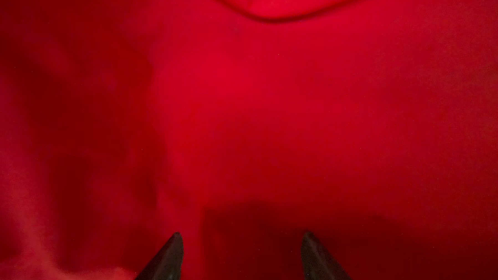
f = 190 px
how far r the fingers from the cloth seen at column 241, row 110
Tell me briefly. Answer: It measures 0.067 metres.
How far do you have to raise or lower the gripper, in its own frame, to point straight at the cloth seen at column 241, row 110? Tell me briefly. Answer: Move the gripper 0.048 metres up.
